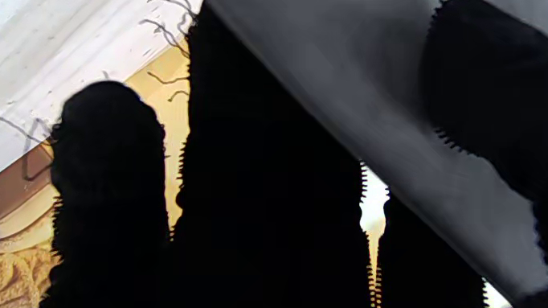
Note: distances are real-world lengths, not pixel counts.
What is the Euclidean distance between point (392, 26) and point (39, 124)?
430 mm

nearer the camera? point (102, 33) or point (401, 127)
Point (401, 127)

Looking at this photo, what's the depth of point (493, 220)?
103 mm

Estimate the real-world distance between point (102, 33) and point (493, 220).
310 mm

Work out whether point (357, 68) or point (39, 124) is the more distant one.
Point (39, 124)

